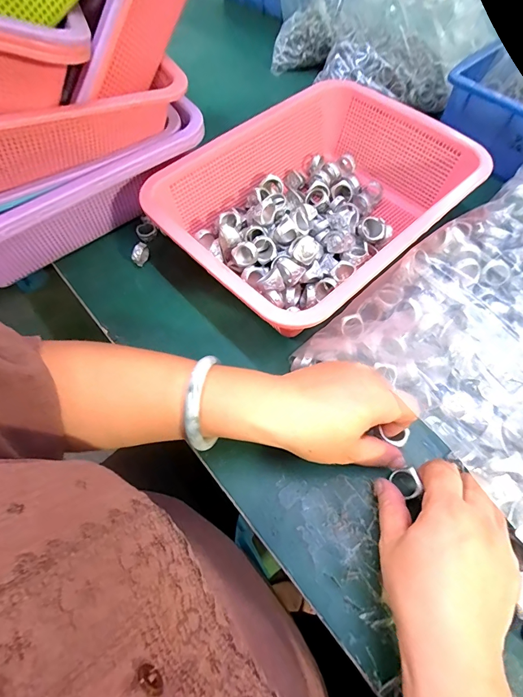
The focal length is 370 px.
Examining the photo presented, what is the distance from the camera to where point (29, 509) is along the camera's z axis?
0.573 ft

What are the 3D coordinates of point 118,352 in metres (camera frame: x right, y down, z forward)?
(-0.104, 0.003, 0.271)

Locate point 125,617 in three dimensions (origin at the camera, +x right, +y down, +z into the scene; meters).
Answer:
(-0.062, 0.123, 0.170)

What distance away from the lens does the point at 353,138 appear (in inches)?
18.21

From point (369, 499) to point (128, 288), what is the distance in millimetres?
308

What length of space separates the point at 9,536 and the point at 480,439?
0.314 meters

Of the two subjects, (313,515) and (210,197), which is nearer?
(313,515)

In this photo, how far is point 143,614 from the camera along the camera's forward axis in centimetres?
17.6

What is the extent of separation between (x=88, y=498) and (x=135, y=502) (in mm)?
28

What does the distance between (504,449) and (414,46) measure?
0.538m

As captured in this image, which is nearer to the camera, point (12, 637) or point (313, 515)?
point (12, 637)

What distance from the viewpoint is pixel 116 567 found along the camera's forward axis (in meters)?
0.180

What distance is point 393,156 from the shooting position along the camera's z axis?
0.440 meters

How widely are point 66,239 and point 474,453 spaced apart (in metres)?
0.428

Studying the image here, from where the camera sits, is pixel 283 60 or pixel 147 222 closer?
pixel 147 222

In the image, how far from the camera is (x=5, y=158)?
303mm

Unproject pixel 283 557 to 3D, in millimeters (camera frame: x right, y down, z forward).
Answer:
(16, 156, 278)

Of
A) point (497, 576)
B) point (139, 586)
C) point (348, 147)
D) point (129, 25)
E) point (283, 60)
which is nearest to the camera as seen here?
point (139, 586)

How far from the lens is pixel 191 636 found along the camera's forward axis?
0.622 feet

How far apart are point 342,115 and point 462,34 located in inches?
8.07

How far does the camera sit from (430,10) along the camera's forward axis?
1.638 feet

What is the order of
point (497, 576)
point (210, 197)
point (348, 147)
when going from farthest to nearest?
point (348, 147)
point (210, 197)
point (497, 576)

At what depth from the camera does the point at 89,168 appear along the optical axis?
0.345m
